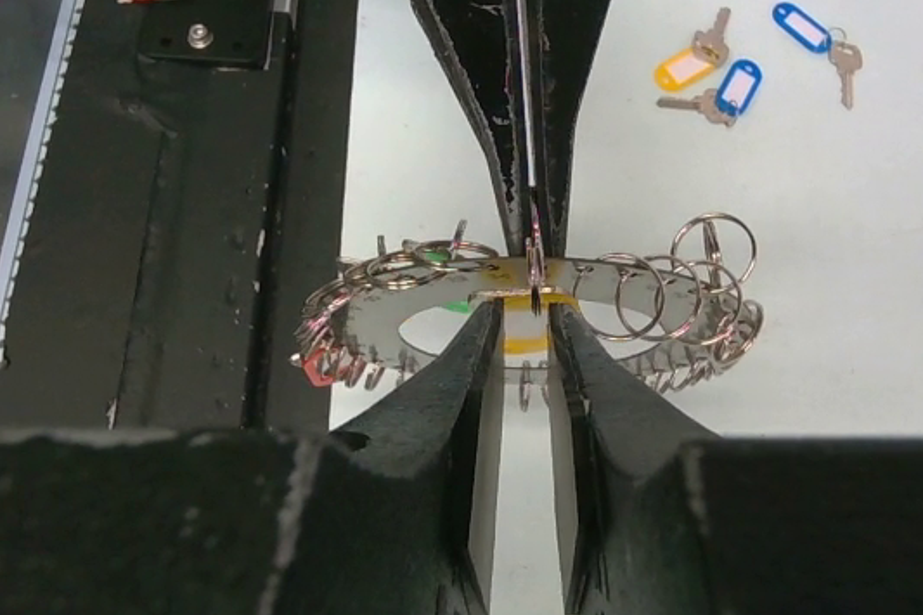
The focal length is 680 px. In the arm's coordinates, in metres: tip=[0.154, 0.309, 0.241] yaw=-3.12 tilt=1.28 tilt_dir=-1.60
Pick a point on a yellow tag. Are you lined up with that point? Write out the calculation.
Yellow tag: at (683, 70)
Going straight down, the gripper lands at: (454, 432)
Offset right in the picture ≈ 0.141 m
Offset up in the picture ≈ 0.236 m
Picture right, in the arm's axes = (cos(yaw), sin(yaw)) = (cos(-3.12), sin(-3.12)) = (-1.000, -0.022)
Picture up, in the arm's axes = (-sin(yaw), cos(yaw)) = (0.022, -1.000)
Move = offset right · picture right + offset up · picture up = 0.141 · (-1.000, -0.022) + 0.236 · (0.022, -1.000) = (-0.136, -0.239) m
Target = tip + move = (0.154, 0.309) + (-0.136, -0.239) = (0.018, 0.070) m
Distance to move = √((-0.136)² + (-0.239)²) = 0.275 m
Lined up (within 0.02 m)? 0.275 ≥ 0.02, so no
